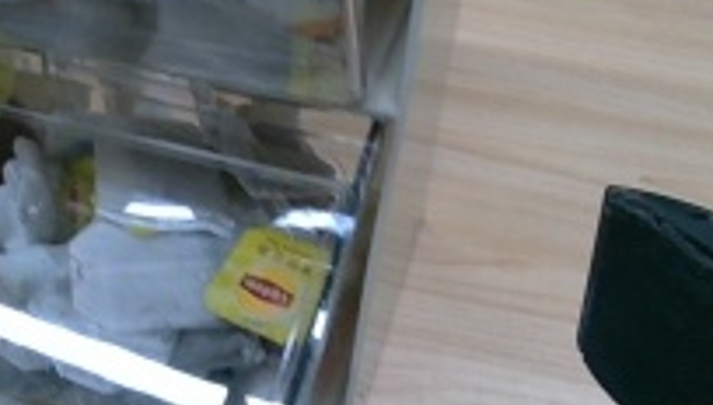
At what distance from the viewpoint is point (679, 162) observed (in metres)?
0.35

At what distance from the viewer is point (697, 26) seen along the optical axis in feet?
1.40

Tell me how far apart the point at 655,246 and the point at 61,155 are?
18.4cm

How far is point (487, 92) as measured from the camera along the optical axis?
0.38 meters

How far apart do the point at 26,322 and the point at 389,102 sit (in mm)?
110

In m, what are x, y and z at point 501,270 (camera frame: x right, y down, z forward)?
(0.054, 0.026, 0.306)

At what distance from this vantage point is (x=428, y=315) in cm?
28.9

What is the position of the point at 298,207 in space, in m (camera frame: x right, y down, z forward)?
(-0.017, 0.002, 0.215)

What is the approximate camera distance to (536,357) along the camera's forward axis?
0.28 meters

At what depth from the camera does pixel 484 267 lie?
307mm

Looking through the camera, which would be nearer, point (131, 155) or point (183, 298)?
point (183, 298)

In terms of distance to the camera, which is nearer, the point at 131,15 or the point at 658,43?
the point at 131,15

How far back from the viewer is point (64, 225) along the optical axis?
0.697 ft

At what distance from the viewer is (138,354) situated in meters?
0.19

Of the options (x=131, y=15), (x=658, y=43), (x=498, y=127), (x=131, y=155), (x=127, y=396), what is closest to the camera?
(x=131, y=15)

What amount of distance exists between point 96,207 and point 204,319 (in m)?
0.05

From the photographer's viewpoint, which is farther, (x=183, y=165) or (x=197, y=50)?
(x=183, y=165)

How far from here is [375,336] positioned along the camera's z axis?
0.24 metres

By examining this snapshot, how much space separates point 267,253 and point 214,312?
23mm

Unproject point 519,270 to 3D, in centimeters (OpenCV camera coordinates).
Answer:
(6.1, 2.6, 30.6)

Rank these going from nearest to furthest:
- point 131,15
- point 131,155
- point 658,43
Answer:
point 131,15
point 131,155
point 658,43

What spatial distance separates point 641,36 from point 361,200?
293 mm

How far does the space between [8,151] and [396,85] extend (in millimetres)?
137
